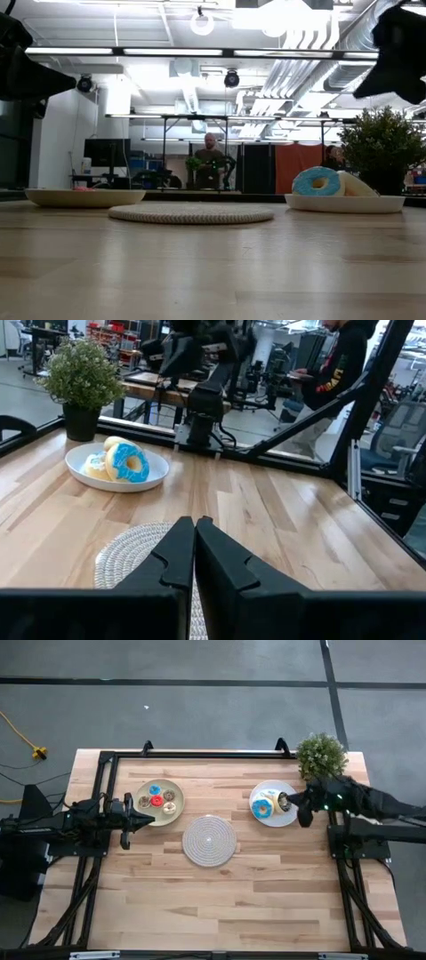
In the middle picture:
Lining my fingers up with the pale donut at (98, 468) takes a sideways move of 13.4 centimetres to the left.
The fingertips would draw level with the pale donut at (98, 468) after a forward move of 36.4 centimetres.
